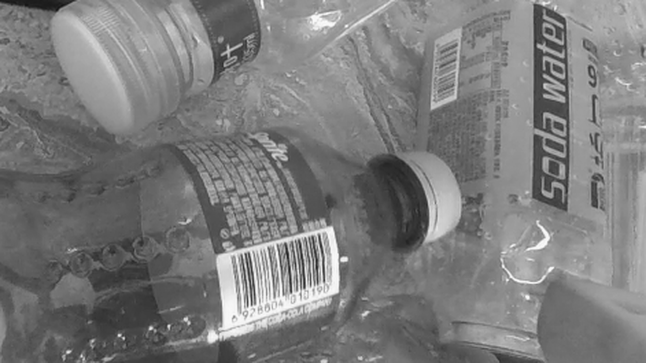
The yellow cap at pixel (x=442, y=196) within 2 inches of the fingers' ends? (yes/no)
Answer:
No
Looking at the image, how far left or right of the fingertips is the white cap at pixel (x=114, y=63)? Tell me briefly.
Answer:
For the white cap at pixel (x=114, y=63): 1.5 inches left.
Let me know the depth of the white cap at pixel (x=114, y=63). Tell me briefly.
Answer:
Roughly 5.3 inches from the viewpoint.
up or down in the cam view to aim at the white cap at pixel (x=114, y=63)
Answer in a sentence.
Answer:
I'd say up.
